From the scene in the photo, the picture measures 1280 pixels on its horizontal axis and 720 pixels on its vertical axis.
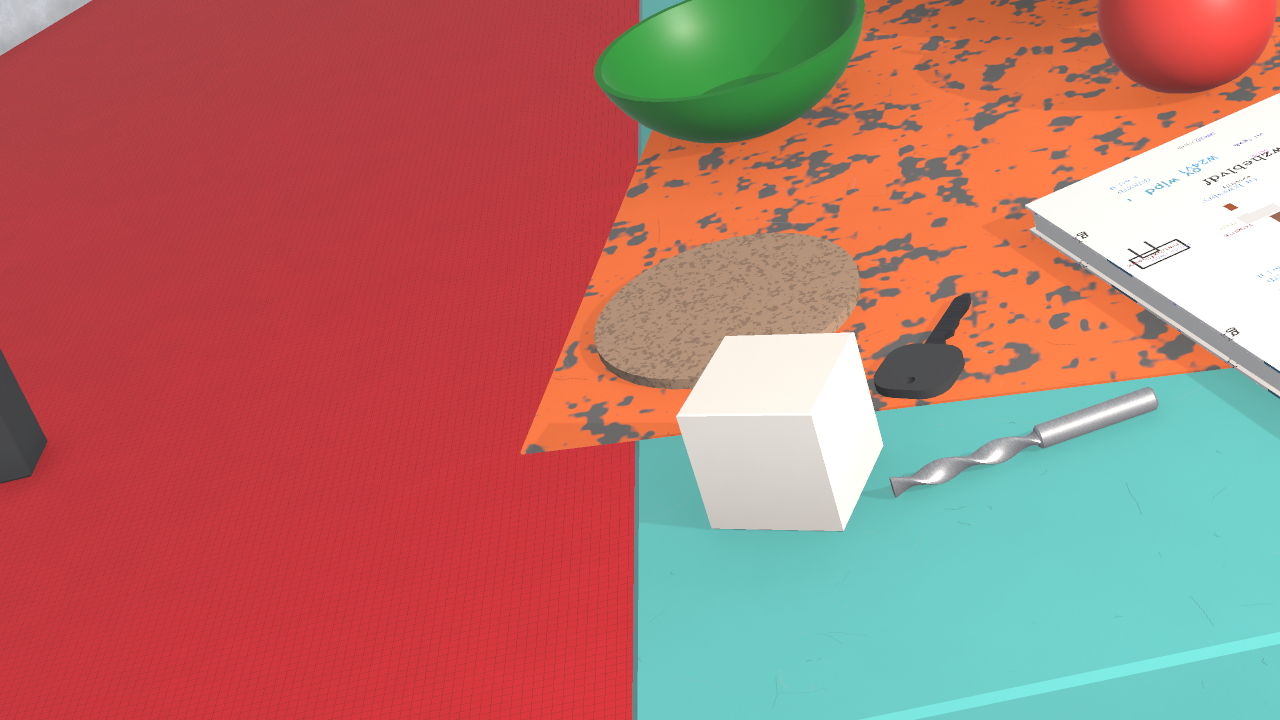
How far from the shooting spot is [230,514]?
6.573 ft

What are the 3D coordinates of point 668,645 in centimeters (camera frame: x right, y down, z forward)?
(0.8, 7.9, 55.4)

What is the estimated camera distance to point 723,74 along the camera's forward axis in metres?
0.868

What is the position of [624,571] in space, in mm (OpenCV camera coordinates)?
(-14, 184, 1735)

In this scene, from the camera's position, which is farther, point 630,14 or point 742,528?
point 630,14

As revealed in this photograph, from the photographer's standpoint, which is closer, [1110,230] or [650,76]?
[1110,230]

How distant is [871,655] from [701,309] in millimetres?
203

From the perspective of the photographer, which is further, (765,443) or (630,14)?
(630,14)

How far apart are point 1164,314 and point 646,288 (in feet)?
0.630

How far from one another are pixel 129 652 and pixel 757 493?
54.30 inches

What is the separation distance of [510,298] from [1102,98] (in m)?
1.510

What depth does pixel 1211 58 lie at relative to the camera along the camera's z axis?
71.6 centimetres

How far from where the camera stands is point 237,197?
107.04 inches

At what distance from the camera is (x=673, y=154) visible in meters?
0.828

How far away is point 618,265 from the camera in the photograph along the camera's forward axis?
75.6 centimetres

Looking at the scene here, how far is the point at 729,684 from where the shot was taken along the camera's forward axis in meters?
0.532

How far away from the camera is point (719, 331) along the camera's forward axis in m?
0.684
